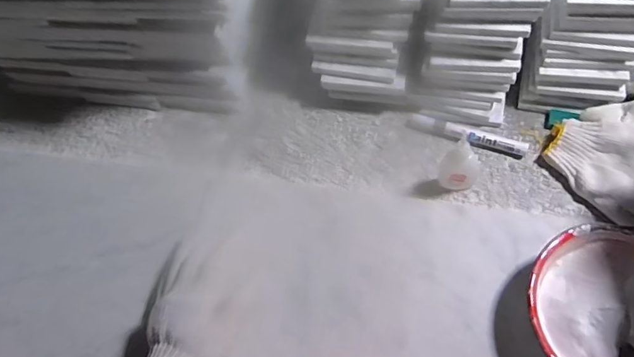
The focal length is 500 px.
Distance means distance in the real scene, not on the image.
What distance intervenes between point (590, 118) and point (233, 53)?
0.433 meters

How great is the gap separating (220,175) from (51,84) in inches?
9.81

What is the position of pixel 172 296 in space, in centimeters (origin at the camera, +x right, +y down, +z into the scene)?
(-13.2, 11.0, 48.3)

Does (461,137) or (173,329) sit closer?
(173,329)

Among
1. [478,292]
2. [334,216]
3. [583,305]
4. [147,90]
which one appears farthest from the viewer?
[147,90]

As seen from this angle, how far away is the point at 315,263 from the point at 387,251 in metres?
0.080

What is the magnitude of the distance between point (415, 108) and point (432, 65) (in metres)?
0.066

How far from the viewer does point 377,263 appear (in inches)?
21.17

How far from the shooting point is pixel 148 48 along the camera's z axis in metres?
0.617

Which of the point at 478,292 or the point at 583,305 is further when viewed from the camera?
the point at 478,292

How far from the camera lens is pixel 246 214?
22.44 inches

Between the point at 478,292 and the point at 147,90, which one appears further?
the point at 147,90

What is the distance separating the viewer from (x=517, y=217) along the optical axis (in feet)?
1.780

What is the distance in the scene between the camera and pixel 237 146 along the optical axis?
635 mm

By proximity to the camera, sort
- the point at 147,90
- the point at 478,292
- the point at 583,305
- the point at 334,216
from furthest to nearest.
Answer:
the point at 147,90 → the point at 334,216 → the point at 478,292 → the point at 583,305

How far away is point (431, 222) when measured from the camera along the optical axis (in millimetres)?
555

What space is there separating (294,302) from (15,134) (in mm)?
447

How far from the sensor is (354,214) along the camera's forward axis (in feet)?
1.886

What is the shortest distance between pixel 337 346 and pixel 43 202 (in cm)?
39.8

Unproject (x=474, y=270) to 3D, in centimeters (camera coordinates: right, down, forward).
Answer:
(16.5, 9.6, 50.9)

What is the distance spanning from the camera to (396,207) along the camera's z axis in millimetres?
574

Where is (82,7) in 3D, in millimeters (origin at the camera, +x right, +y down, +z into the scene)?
(-253, -186, 581)

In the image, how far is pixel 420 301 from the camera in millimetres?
505
